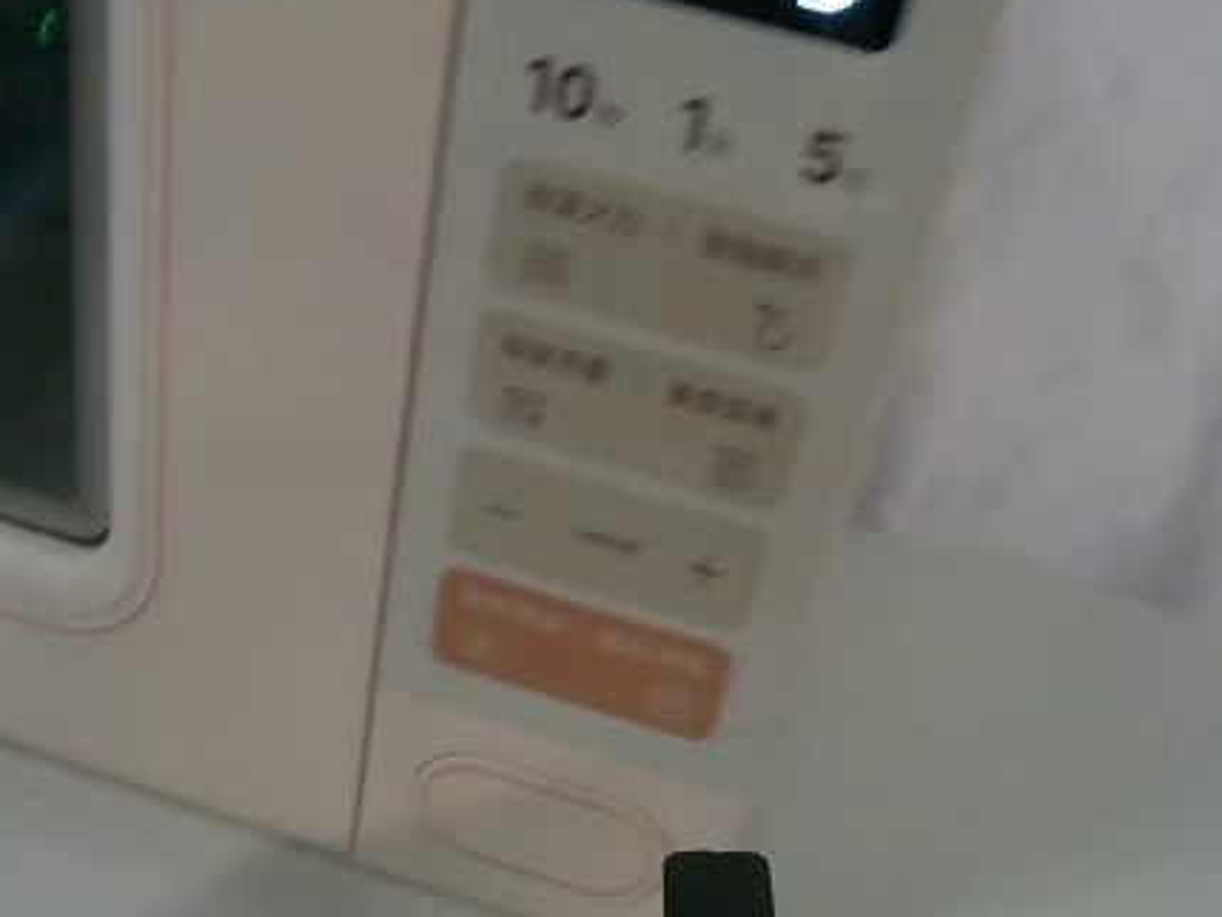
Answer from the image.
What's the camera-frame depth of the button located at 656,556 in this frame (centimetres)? 20.6 cm
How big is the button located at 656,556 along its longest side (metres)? 0.058 m
